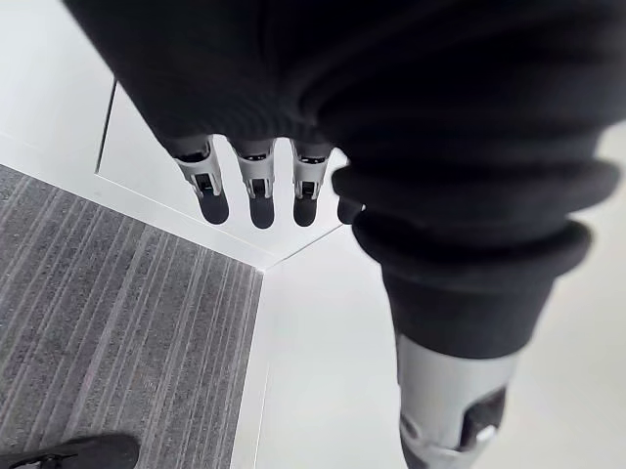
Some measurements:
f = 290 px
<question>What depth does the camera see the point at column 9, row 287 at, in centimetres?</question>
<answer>44.7 cm.</answer>
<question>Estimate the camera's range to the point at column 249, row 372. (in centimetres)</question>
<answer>60.7 cm.</answer>
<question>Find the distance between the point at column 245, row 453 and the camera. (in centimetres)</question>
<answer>52.4 cm.</answer>
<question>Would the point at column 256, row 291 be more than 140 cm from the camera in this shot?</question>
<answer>No.</answer>
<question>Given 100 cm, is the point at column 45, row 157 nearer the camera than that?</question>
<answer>Yes.</answer>
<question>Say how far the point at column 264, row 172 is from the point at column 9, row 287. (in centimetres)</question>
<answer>55.1 cm.</answer>
